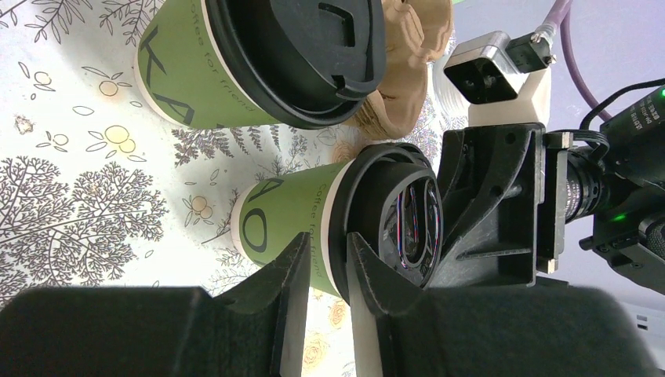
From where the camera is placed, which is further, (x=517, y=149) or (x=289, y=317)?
(x=517, y=149)

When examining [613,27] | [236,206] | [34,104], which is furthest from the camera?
[613,27]

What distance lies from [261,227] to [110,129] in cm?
9.6

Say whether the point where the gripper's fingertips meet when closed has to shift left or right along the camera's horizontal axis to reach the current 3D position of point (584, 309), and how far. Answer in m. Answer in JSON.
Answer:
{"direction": "right", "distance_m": 0.026}

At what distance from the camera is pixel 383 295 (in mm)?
77

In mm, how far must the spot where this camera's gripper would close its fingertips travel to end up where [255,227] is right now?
75

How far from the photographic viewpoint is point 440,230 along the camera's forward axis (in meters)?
0.184

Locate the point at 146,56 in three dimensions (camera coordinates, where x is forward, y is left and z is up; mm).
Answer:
(164, 92, 67)

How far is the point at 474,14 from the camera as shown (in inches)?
23.40

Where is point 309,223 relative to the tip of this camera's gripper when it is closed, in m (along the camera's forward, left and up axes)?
(0.016, 0.010, 0.003)

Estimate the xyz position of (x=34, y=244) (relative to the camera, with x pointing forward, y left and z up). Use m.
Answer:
(0.153, 0.137, -0.024)

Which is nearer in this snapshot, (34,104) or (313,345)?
(34,104)

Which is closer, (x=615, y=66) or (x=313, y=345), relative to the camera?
(x=313, y=345)

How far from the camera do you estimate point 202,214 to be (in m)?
0.215

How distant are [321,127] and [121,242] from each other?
127 millimetres

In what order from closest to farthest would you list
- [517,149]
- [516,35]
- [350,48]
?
1. [350,48]
2. [517,149]
3. [516,35]

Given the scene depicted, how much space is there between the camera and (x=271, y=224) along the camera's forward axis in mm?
193

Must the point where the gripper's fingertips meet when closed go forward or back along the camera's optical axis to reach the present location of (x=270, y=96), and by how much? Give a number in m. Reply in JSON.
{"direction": "back", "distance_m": 0.028}

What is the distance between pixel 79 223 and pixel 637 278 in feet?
1.223

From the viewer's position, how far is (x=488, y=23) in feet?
1.933

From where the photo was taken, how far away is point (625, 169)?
0.225 m

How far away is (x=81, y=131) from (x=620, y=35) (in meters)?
0.682

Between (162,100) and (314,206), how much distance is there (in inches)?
3.79

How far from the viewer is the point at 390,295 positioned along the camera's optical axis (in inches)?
3.08

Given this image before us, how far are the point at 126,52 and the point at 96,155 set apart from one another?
0.195ft

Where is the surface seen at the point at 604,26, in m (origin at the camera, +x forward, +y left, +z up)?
(0.508, -0.411, 0.252)

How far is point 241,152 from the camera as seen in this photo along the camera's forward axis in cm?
23.8
